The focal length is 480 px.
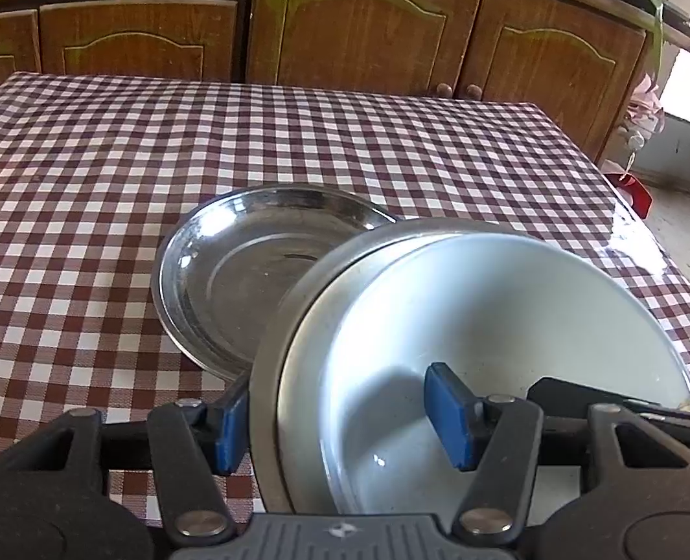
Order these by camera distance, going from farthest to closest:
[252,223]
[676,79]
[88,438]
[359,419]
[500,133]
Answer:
[676,79] → [500,133] → [252,223] → [359,419] → [88,438]

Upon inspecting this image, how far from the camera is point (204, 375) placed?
31.0 centimetres

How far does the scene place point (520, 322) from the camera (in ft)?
0.55

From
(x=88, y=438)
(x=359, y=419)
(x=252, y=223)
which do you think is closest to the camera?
(x=88, y=438)

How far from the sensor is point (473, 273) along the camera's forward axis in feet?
0.52

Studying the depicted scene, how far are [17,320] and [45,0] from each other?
2.191 feet

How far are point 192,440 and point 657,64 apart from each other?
3.354 feet

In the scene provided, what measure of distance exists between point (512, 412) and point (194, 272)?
0.982 feet

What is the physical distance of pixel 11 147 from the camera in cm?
45.2

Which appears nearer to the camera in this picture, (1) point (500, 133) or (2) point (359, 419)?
(2) point (359, 419)

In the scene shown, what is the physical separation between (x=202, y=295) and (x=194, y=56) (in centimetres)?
58.8

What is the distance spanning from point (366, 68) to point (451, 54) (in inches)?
6.09

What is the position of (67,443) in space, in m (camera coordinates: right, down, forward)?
(-0.056, 0.034, 0.083)

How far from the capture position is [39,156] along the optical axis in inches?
17.70

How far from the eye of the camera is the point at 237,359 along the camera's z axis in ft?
1.03

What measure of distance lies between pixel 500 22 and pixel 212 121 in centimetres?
54.4

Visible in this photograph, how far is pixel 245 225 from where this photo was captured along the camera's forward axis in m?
0.40

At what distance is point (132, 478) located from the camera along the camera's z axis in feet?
0.82

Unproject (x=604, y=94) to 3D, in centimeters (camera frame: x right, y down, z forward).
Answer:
(53.3, -37.9, 83.6)

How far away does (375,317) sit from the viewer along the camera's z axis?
139mm

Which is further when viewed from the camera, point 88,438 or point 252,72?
point 252,72

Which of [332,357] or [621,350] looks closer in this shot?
[332,357]

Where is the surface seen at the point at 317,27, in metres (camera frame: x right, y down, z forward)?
(-0.046, -0.422, 0.728)
